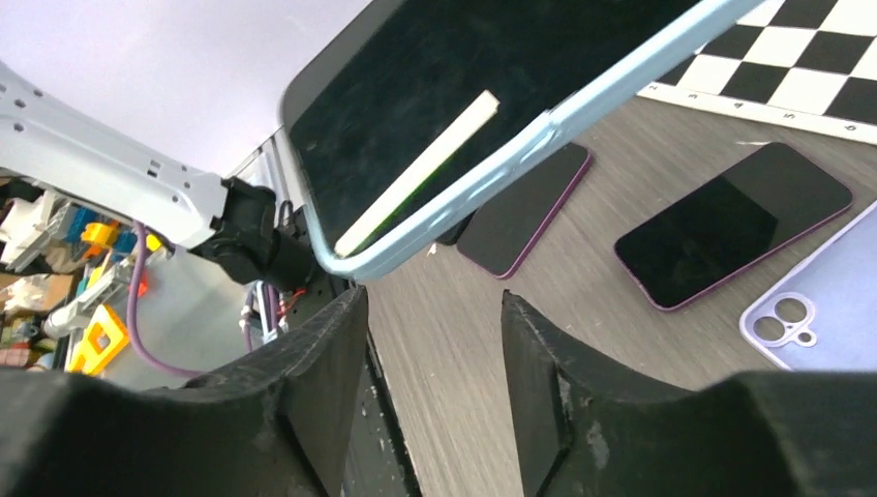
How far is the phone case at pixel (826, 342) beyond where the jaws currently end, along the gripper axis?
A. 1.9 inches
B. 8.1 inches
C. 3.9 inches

A

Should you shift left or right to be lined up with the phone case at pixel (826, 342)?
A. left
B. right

B

